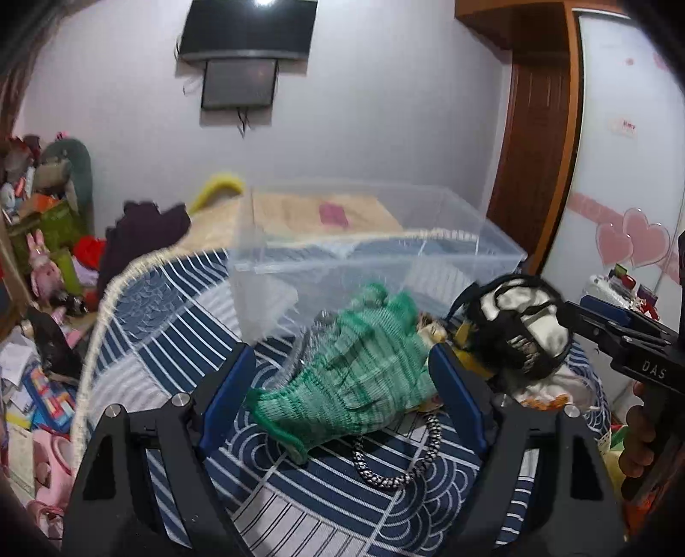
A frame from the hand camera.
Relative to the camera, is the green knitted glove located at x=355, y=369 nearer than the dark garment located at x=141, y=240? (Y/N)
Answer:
Y
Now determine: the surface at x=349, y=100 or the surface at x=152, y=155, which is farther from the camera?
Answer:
the surface at x=349, y=100
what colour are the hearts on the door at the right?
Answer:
pink
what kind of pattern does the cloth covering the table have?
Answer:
it has white lines and stripes in patches on a dark blue background.
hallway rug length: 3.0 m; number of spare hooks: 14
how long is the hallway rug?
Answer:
the hallway rug is 3.0 m long.
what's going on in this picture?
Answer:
a gripper is held over a table with a patterned cloth, a clear plastic bin and a pile of small items on it, in a cluttered room.
